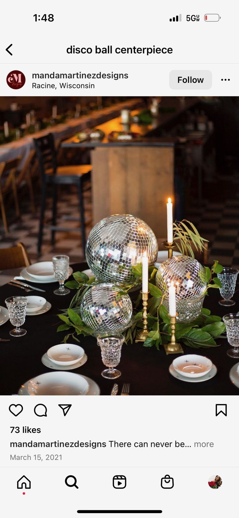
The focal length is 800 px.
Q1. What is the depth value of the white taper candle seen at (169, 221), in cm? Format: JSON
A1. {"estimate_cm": 287.6}

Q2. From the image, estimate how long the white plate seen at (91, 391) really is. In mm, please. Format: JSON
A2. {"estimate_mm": 259}

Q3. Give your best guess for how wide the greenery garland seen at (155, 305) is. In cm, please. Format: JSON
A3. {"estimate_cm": 59.2}

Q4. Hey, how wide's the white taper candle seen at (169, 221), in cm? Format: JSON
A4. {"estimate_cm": 1.9}

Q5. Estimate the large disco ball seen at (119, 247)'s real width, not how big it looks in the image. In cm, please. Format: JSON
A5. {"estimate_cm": 25.9}

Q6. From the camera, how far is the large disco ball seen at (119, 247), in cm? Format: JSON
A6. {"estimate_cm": 286.5}

